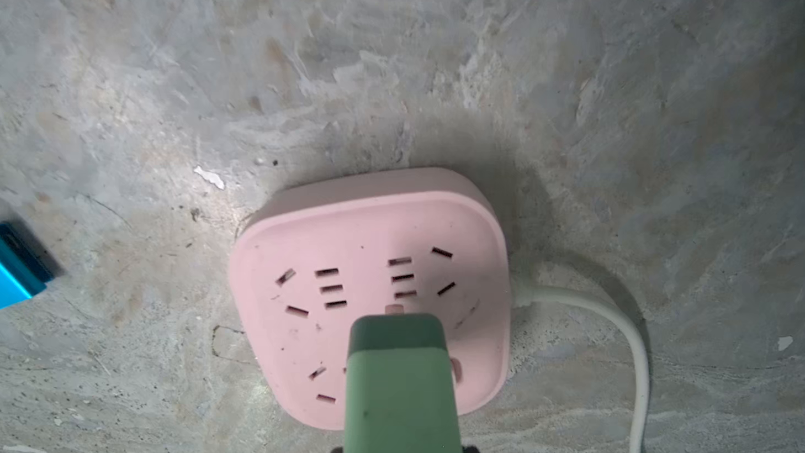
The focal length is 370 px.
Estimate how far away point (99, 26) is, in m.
0.120
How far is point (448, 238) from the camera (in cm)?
12.2
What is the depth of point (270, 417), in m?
0.204
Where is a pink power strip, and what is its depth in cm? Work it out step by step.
Location: (349, 247)
Edges: (240, 316), (508, 281)
Size in the image = sqrt((508 - 240)**2 + (316 - 281)**2) = 270 px
Actual size ~ 9.7 cm
Depth = focal length * actual size / size in the image = 370 * 9.7 / 270 = 13.3 cm
